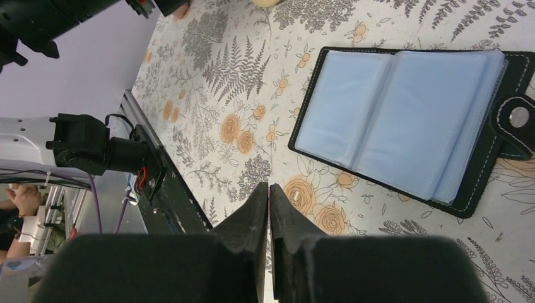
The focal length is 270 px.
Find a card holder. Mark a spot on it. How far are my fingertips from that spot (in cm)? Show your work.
Where the fingertips would meet: at (268, 188), depth ≈ 14.9 cm
Card holder: at (402, 134), depth ≈ 19.0 cm
Ahead = object depth - fingertip depth = 19.0 - 14.9 = 4.1 cm
Right of the fingertips ≈ 9.3 cm
Down from the fingertips ≈ -3.3 cm
Total distance = √(ahead² + right² + down²) = √(4.1² + 9.3² + (-3.3)²) = 10.7 cm
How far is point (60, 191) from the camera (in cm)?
113.2
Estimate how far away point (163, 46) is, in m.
0.589
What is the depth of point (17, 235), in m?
1.184
